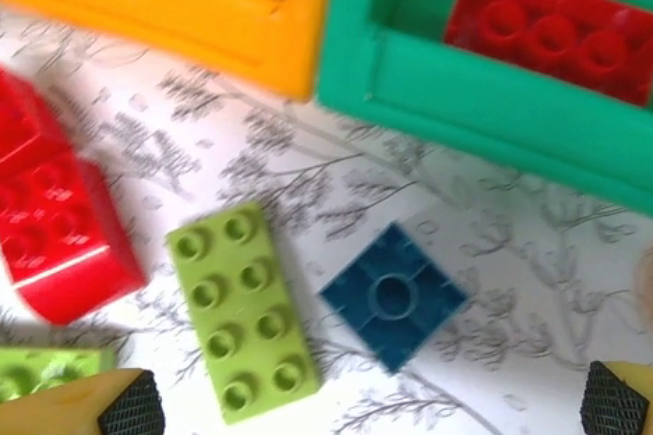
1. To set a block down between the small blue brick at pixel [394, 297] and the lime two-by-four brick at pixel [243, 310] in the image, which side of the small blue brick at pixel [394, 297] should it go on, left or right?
Left.
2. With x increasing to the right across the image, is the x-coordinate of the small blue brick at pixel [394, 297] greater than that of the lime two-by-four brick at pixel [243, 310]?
Yes.
